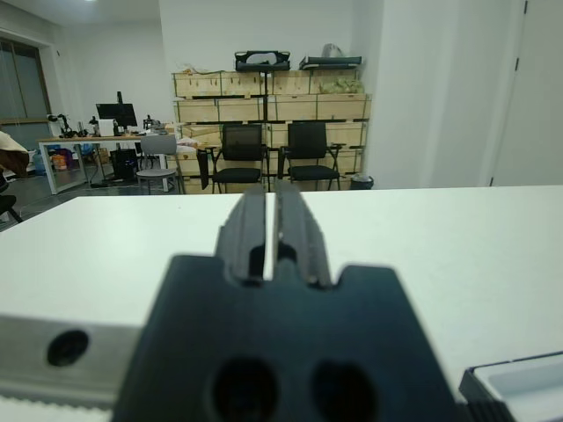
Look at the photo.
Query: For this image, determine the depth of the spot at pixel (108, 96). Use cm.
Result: 459.8
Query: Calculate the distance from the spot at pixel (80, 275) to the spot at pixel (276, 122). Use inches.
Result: 111.6
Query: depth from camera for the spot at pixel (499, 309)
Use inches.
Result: 10.2
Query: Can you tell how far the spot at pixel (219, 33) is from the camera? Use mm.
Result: 2930
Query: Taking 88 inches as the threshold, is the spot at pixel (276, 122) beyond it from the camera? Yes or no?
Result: Yes
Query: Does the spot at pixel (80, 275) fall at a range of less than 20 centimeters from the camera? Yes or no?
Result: No
